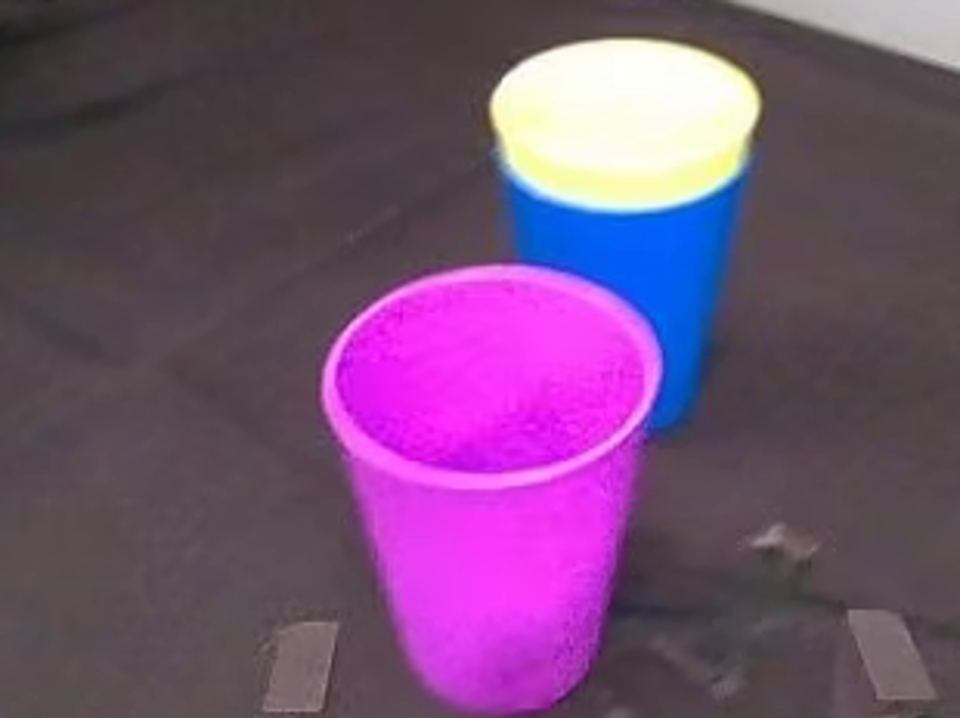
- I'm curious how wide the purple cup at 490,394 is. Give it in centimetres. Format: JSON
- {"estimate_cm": 5.6}
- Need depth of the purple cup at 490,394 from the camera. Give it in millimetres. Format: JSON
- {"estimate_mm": 273}
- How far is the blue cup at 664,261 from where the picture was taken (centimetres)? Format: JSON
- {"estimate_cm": 29.0}
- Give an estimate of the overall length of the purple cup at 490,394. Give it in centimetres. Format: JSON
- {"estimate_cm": 9.2}
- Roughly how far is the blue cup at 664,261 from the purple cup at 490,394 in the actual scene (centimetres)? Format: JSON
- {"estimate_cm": 5.3}
